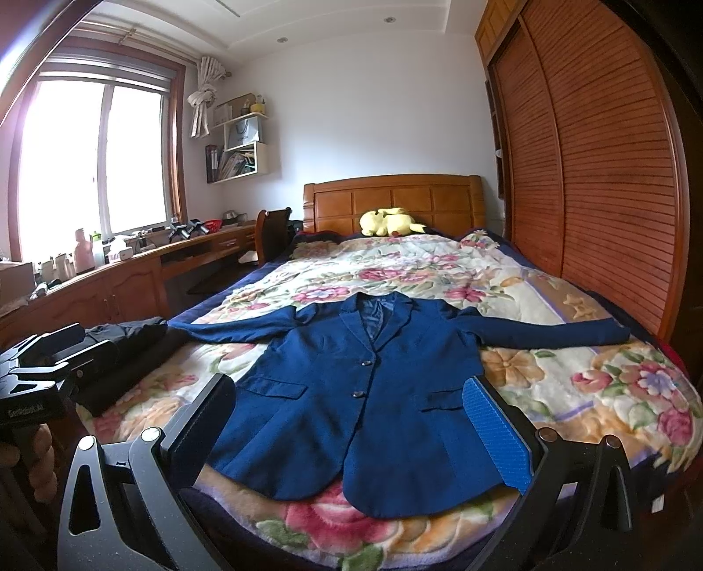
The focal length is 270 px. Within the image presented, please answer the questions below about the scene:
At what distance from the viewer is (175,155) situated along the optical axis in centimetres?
155.5

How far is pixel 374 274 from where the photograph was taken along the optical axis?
1200 millimetres

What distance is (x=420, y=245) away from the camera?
1680mm

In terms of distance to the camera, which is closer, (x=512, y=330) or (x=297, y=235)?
(x=512, y=330)

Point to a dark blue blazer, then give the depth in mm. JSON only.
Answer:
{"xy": [364, 386], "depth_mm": 419}

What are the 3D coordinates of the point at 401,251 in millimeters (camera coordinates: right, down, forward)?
(331, -320, 1661)

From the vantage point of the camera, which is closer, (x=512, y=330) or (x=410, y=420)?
(x=410, y=420)

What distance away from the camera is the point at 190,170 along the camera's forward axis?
1.773 meters

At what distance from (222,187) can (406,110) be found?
1.676 meters

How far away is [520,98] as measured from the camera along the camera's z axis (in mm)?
981

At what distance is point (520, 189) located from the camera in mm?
1304

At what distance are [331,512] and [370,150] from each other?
2.183 metres

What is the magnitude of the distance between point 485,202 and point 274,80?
2064mm

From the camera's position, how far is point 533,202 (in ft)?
3.778

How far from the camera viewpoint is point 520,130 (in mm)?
1119

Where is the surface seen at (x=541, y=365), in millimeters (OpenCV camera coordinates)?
(346, 108, 402)

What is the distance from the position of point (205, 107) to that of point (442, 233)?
6.908ft

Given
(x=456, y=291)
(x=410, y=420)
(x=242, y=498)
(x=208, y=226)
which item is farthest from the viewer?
(x=208, y=226)

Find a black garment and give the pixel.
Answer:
(127,337)
